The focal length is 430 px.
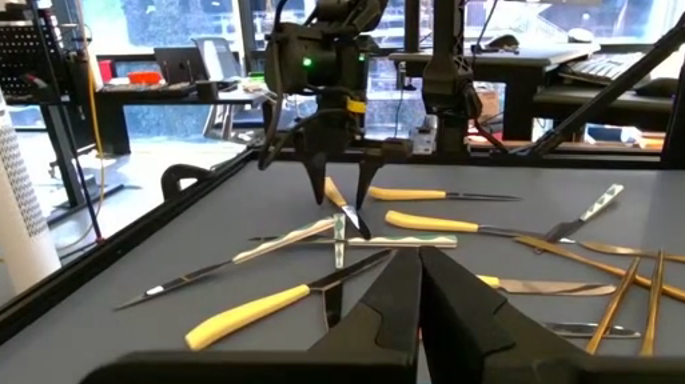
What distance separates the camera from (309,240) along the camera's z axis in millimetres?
498

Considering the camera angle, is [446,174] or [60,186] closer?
[446,174]

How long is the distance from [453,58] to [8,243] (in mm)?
1858

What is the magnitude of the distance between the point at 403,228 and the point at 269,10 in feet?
10.997

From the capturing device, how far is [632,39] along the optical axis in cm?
308.9

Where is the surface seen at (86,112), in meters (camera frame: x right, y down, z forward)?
(-1.277, -0.398, 2.247)

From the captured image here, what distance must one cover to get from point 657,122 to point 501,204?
0.561 metres

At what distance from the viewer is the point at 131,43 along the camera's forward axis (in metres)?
3.691

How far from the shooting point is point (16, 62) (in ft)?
6.852

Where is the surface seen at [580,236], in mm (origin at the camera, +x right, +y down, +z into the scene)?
(272, 51, 473)

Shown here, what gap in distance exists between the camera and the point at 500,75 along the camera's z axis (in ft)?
3.417

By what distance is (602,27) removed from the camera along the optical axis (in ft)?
10.191

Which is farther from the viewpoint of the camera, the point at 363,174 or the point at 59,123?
the point at 59,123

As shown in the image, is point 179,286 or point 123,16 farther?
point 123,16

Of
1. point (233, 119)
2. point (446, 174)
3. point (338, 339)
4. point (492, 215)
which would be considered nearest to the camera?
point (338, 339)

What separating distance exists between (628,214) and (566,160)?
0.187 metres

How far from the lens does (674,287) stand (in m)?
0.376

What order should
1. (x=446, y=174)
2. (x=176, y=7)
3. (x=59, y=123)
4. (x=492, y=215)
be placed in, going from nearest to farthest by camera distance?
(x=492, y=215)
(x=446, y=174)
(x=59, y=123)
(x=176, y=7)

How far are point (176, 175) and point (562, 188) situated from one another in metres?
0.577

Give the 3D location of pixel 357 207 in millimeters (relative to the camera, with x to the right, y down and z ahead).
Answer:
(20, 20, 566)

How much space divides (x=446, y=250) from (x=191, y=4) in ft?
12.029

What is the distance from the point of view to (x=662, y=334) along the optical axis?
1.060ft

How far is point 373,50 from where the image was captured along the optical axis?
523 millimetres
